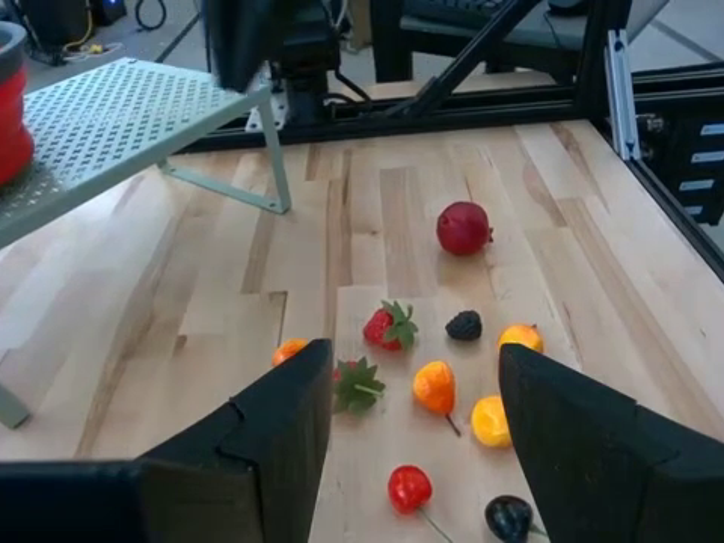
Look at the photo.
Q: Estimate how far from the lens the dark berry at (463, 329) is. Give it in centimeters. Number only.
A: 36.3
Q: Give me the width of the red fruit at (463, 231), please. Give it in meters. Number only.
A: 0.047
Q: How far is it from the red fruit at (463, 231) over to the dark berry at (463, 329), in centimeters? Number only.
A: 9.9
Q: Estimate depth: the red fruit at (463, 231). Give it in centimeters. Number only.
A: 42.3
